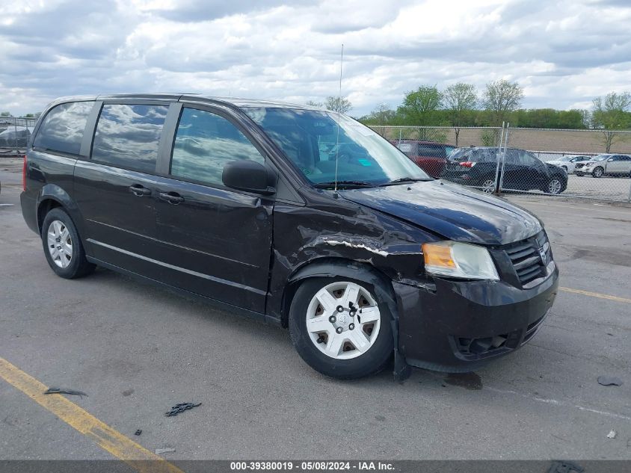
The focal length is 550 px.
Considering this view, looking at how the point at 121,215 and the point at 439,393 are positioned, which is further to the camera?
the point at 121,215

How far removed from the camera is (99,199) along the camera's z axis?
16.5 feet

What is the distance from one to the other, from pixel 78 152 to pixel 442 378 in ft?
12.9

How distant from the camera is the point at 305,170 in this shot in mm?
3859

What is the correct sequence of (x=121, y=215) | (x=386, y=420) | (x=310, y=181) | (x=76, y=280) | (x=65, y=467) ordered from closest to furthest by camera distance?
1. (x=65, y=467)
2. (x=386, y=420)
3. (x=310, y=181)
4. (x=121, y=215)
5. (x=76, y=280)

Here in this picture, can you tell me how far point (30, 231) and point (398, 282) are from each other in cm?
695

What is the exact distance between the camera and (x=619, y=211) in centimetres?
1314

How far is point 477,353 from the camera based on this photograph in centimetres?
327

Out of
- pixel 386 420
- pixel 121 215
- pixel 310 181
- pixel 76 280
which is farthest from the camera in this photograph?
pixel 76 280

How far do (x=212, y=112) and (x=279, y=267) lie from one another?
1383 millimetres

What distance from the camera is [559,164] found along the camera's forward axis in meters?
32.3

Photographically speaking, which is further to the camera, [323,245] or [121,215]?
[121,215]

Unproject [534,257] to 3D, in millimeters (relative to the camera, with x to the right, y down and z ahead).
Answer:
(1428, 137, 3603)

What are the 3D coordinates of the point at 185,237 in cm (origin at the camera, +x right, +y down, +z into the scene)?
(-101, 1, 429)

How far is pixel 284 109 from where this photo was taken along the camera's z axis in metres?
4.45

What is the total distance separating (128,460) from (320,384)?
129 centimetres

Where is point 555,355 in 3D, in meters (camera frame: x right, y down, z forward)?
(1.78, 0.88, 4.09)

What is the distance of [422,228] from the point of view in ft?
10.8

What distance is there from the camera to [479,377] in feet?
12.2

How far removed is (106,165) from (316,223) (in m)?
2.41

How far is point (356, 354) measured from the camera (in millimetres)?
3490

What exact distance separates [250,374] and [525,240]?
2018mm

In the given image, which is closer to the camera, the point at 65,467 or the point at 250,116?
the point at 65,467
